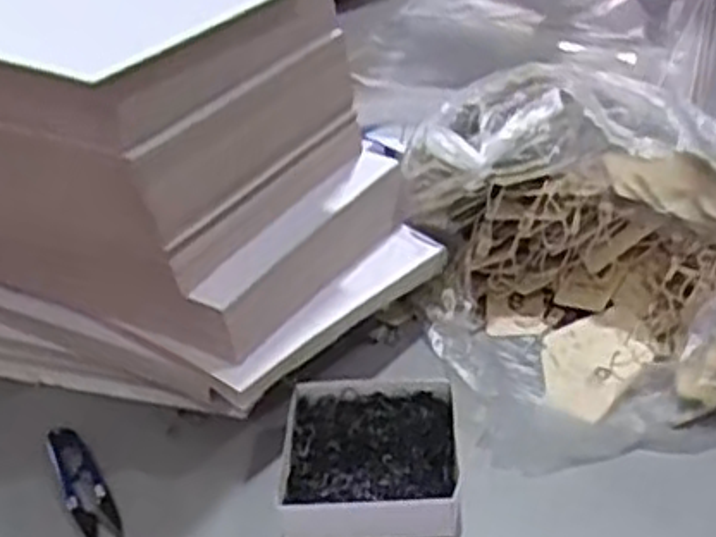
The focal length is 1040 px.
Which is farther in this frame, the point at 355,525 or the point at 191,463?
the point at 191,463

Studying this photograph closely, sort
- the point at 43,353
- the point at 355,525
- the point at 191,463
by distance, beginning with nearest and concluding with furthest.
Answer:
the point at 355,525
the point at 191,463
the point at 43,353

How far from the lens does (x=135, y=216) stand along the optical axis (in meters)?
0.58

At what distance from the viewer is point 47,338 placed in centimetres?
69.2

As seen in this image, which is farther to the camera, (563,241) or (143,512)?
(563,241)

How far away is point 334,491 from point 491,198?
0.808 feet

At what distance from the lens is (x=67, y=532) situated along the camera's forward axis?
58.5 centimetres

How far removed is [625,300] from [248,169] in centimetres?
28.4

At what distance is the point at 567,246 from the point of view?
698 millimetres

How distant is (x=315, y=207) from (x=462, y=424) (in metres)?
0.17

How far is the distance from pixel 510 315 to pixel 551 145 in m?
0.12

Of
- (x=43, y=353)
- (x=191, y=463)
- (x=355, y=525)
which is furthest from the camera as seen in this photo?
(x=43, y=353)

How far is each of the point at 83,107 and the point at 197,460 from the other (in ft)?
0.69

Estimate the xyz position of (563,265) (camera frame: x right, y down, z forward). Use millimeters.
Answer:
(142, -1, 706)

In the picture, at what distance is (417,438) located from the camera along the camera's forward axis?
0.60 metres

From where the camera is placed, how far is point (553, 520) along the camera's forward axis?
555 millimetres

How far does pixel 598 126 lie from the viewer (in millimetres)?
678

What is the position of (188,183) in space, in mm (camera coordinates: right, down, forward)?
(-123, -60, 793)

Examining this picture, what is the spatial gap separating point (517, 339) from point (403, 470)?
152mm

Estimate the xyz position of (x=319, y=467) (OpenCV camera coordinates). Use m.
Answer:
(-0.022, 0.115, 0.592)

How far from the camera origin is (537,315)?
705mm

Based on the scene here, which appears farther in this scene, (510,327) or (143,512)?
(510,327)

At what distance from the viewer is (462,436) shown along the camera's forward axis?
0.62m
